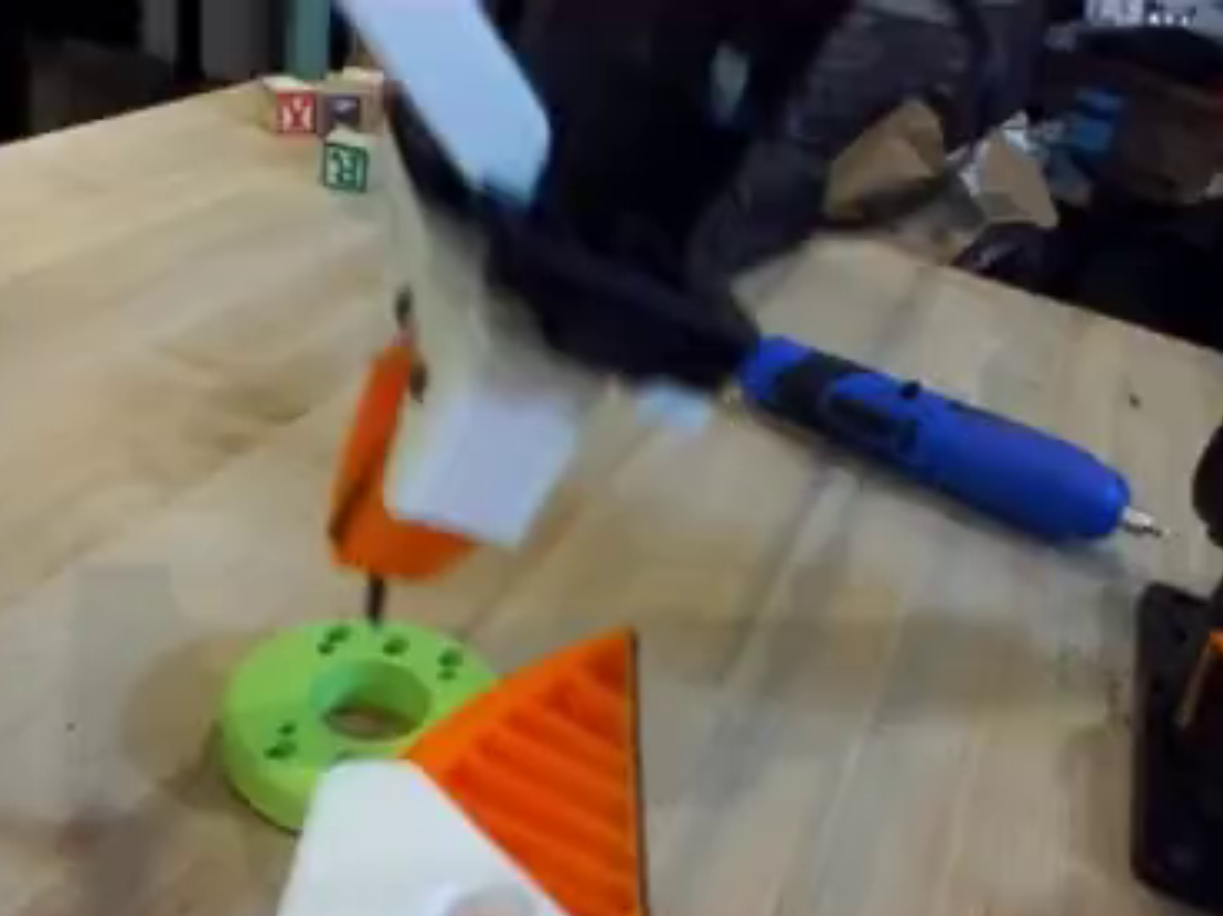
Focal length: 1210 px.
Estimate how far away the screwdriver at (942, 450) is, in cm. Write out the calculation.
Real size ≈ 4.5 cm
Edge pixels: (926, 488), (964, 403)
Apparent size = sqrt((964 - 926)^2 + (488 - 403)^2) = 93 px
Depth = focal length * real size / apparent size = 1210 * 4.5 / 93 = 58.5 cm
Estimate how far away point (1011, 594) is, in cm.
55.2
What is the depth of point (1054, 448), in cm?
58.6
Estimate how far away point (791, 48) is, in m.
0.22
